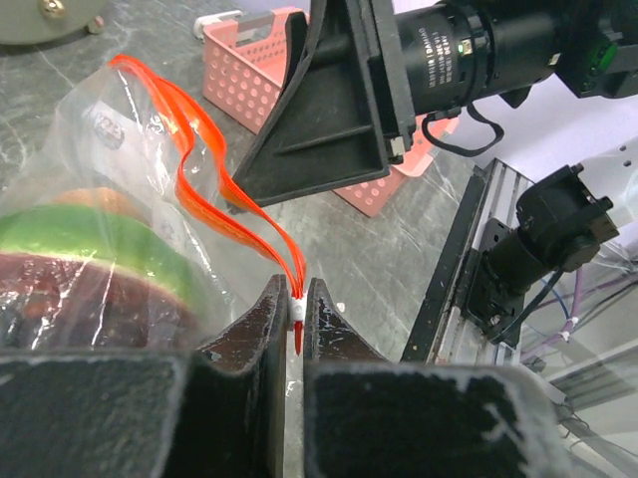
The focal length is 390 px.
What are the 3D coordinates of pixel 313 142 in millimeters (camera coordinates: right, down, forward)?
(-2, -48, 190)

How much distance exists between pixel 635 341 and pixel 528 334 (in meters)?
0.537

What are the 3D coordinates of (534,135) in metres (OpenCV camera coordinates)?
(0.365, -0.178, 0.651)

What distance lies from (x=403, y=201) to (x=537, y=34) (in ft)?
1.033

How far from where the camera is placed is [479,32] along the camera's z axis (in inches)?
7.90

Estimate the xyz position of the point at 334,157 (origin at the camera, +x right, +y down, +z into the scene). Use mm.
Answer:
(8, -42, 195)

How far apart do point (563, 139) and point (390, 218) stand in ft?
1.230

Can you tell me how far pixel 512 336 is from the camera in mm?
428

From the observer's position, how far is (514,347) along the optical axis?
426mm

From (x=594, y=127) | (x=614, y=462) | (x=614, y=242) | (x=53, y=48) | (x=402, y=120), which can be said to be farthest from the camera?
(x=614, y=462)

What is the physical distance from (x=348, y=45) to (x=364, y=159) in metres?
0.053

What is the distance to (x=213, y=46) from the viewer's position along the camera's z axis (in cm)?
43.1

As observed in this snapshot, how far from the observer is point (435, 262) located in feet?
1.533

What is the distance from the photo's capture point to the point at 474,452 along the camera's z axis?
0.031 metres

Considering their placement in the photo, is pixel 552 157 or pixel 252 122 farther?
pixel 552 157

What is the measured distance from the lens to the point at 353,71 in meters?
0.183

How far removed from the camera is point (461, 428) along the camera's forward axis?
3.2 centimetres

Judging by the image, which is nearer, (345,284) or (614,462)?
(345,284)

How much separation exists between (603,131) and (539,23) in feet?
1.703

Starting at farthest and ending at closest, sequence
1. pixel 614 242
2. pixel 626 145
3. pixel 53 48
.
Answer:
1. pixel 614 242
2. pixel 53 48
3. pixel 626 145

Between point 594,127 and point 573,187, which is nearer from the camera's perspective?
point 573,187

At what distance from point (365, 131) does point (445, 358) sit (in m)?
0.280

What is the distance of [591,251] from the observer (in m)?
0.383
